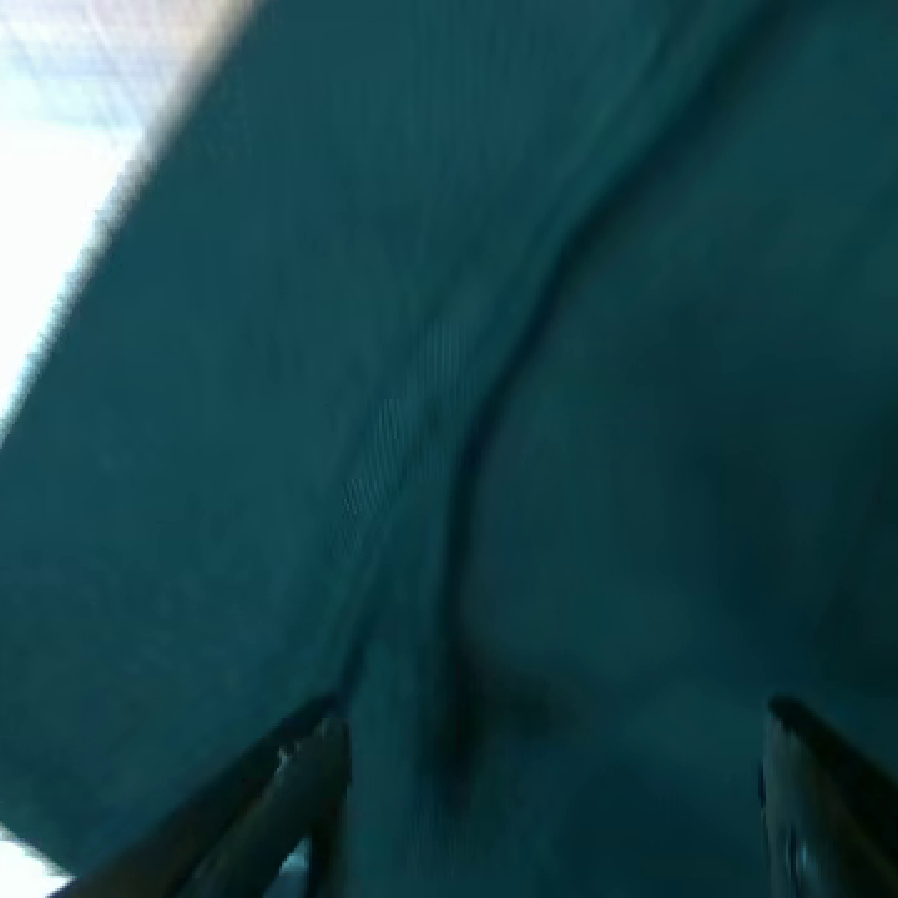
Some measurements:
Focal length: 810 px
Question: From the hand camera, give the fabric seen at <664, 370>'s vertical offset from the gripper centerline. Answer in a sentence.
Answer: You need 1 inch up.

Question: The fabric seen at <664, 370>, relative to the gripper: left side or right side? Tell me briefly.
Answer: Right for the fabric seen at <664, 370>.

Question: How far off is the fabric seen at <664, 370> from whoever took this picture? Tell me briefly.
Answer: 6 inches, roughly.

